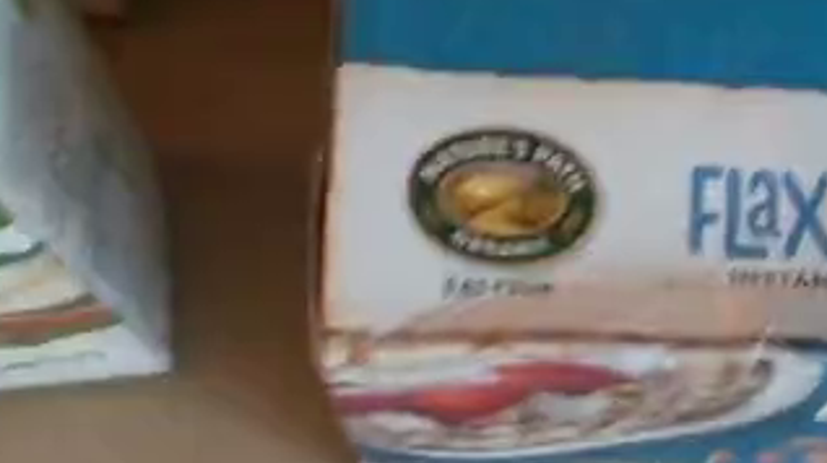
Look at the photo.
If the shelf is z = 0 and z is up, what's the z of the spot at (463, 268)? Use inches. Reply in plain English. It's 7.8in up.
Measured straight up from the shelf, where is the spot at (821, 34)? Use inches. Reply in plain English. It's 7.8in up.
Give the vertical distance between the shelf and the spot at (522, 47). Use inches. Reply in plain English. It's 7.8in up.
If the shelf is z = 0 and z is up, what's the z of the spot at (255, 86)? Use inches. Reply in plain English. Its height is 0.0in.
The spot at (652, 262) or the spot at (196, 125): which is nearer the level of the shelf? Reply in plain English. It's the spot at (196, 125).
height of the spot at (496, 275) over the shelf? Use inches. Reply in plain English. It's 7.8in up.
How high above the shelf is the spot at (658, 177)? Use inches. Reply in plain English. It's 7.8in up.
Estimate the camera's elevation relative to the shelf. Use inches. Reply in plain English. It's 17.0in up.
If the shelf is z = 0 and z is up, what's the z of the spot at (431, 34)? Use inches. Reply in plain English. It's 7.9in up.
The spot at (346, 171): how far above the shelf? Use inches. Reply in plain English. It's 7.9in up.
